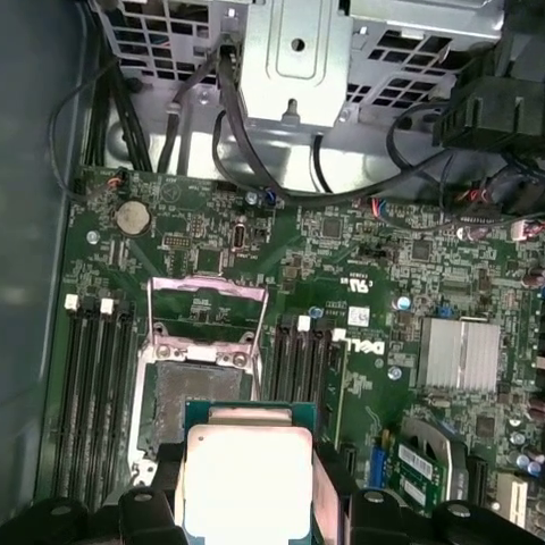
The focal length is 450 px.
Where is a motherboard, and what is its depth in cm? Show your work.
Pixel: (402, 329)
Opposite edges: (53, 333), (534, 382)
Size in pixels = √((534 - 53)² + (382 - 333)²) = 483 px
Real size ≈ 30.1 cm
Distance from the camera = focal length · real size / size in pixels = 450 · 30.1 / 483 = 28.0 cm
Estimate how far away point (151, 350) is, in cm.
27.2
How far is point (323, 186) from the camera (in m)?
0.289
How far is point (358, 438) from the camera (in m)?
0.277
